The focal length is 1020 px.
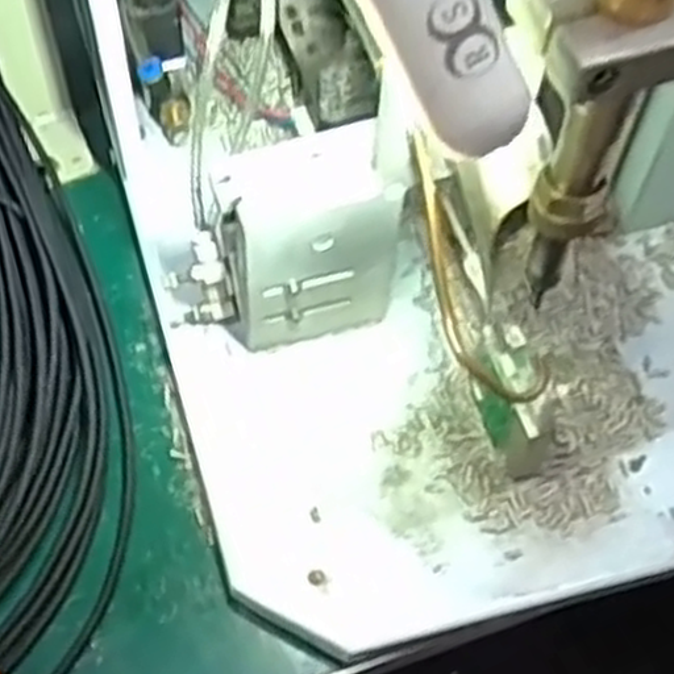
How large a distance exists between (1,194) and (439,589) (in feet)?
0.889

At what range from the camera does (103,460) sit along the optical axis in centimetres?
41.5

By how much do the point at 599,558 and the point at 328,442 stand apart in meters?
0.111

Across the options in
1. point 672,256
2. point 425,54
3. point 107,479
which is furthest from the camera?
point 672,256

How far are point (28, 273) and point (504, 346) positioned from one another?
212 millimetres

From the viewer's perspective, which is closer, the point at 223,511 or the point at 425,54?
the point at 425,54

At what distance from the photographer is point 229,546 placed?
0.387m

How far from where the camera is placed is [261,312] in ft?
1.345

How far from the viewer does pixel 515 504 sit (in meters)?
0.398

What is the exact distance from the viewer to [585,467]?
0.408 metres

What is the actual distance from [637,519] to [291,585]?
0.442ft

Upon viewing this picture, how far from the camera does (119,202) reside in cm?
48.6

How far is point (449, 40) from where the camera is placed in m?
0.221

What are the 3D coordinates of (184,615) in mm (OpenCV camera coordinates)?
(-58, 107, 380)

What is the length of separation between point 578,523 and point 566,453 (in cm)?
2.9

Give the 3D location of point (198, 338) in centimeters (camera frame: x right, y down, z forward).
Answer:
(-6.0, 0.1, 43.4)

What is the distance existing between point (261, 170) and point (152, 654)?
0.184 meters

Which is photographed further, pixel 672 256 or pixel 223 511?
pixel 672 256

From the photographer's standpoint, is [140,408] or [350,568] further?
[140,408]

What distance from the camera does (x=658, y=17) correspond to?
0.245m

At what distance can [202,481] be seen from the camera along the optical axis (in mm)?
404

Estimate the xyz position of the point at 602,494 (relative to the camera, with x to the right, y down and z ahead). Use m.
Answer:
(0.101, 0.061, 0.403)

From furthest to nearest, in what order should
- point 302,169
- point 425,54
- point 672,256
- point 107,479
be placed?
1. point 672,256
2. point 107,479
3. point 302,169
4. point 425,54
